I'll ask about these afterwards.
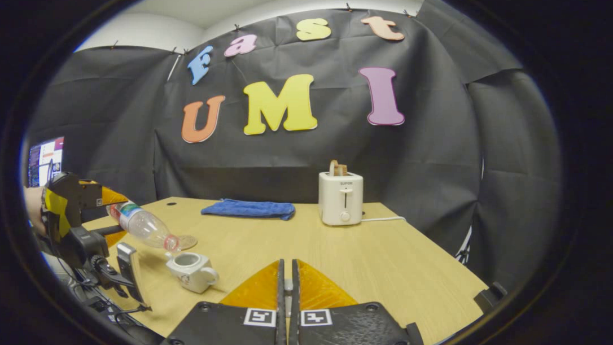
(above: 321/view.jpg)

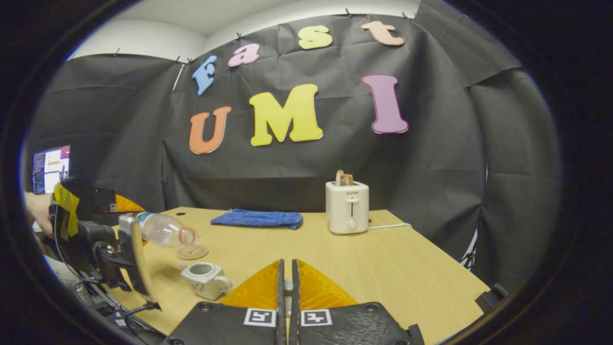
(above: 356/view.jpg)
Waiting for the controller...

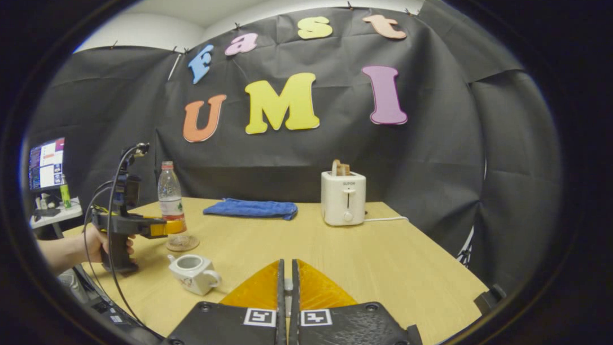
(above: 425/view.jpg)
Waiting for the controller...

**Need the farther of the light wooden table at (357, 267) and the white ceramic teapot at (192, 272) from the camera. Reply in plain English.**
The light wooden table is more distant.

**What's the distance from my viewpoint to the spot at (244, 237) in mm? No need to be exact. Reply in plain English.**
The camera is 420 millimetres from the spot at (244, 237).

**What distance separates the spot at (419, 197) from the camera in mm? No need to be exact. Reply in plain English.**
About 622 millimetres from the camera.

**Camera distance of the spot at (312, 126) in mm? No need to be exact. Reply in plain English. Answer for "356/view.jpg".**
It's 752 millimetres away.

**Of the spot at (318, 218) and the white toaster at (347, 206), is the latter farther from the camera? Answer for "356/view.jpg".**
No.

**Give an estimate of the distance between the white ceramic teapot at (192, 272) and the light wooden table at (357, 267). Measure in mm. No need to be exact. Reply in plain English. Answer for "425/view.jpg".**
Roughly 280 millimetres.

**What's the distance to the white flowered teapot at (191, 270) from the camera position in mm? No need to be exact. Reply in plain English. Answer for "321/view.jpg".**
Roughly 174 millimetres from the viewpoint.

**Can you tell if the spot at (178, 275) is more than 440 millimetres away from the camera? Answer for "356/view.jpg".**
No.

